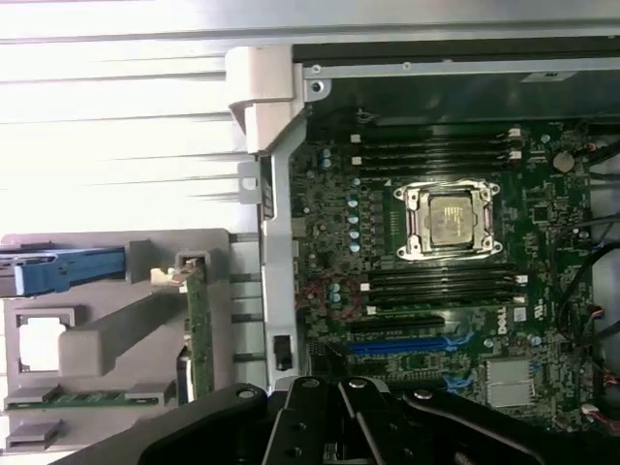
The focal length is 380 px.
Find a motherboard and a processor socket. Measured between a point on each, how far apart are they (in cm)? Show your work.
Motherboard: pixel (427, 227), depth ≈ 35.6 cm
Processor socket: pixel (449, 212), depth ≈ 35.5 cm
Gap across the image ≈ 2.4 cm
Depth gap = 35.6 − 35.5 = 0.1 cm
Straight-line distance = √(gap across the image² + depth gap²) = √(2.4² + 0.1²) = 2.4 cm
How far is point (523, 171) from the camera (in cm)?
36.2
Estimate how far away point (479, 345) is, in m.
0.37
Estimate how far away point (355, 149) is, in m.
0.35
